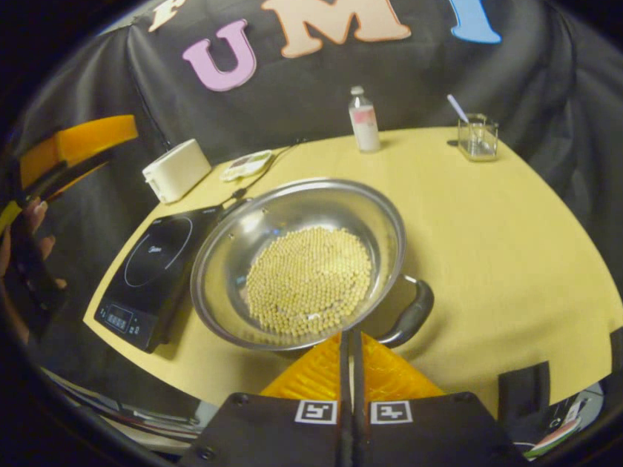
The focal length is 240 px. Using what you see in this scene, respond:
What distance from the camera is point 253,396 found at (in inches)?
2.75

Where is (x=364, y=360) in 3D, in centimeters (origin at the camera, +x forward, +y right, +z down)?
(10.5, 2.5, 7.5)

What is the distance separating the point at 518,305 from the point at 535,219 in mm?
184

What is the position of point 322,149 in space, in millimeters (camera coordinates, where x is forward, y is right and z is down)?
(682, 25, -288)

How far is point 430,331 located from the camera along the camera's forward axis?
212 millimetres

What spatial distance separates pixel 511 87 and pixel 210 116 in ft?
3.320

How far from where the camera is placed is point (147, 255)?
1.290ft

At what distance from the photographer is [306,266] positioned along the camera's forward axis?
1.122 feet

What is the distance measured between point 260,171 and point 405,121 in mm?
477

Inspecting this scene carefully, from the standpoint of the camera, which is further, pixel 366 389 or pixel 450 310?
pixel 450 310

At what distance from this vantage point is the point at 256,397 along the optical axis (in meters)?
0.069

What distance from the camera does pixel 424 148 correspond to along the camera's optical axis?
1.691ft

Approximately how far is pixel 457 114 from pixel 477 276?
24.37 inches

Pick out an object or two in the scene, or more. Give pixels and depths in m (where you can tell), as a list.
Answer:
- pot [297,261]: 0.353 m
- induction cooktop [153,273]: 0.342 m
- toaster [174,170]: 0.676 m
- long black handle [409,314]

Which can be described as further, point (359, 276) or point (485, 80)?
point (485, 80)

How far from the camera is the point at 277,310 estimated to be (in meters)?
0.291

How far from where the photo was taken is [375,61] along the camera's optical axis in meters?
0.481

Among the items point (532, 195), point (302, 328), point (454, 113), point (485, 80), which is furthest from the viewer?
point (454, 113)
